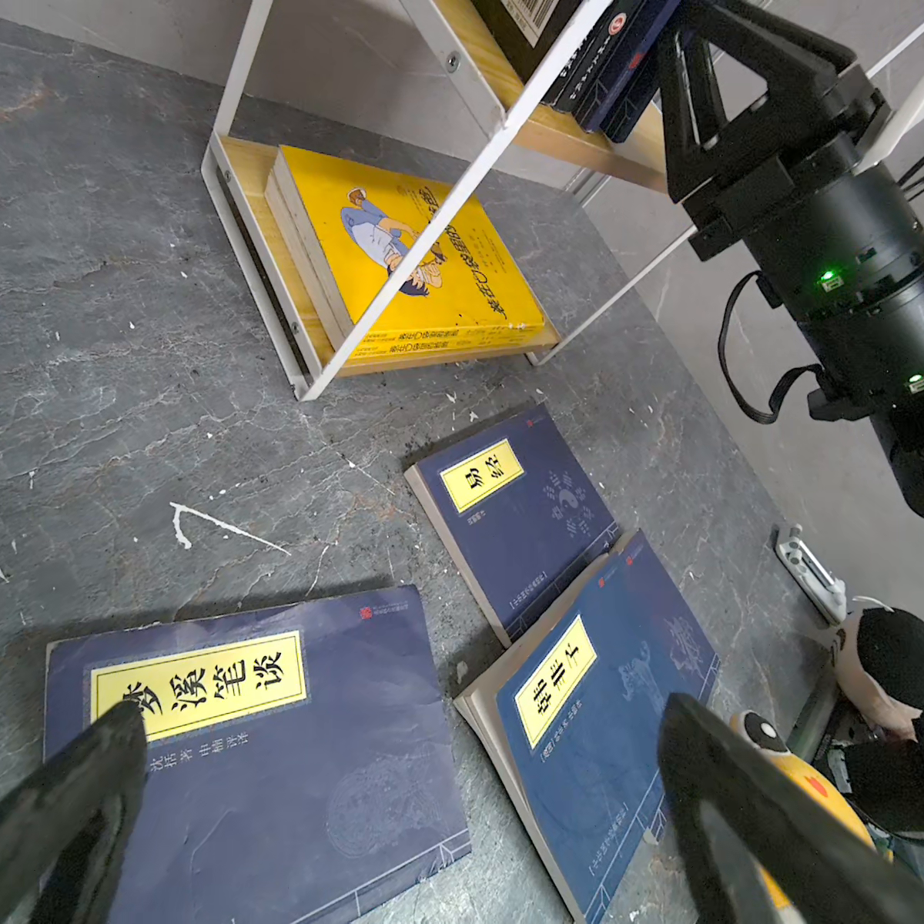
To line the blue book near column 507, row 492 up horizontally with the yellow book near column 357, row 209 in the image, which way should it slide, right or left?
left
Would swinging the camera left bring the navy book near column 624, row 652 closer to the middle of the image?
no
A list of the two items meant to run from left to right was accidentally written right to left. Which item heads that mistaken list, the yellow book near column 357, row 209 or the blue book near column 507, row 492?
the blue book
As the camera sees it, are both 'the gripper isn't left of the navy book near column 624, row 652' and 'the navy book near column 624, row 652 isn't right of the gripper' true?
no
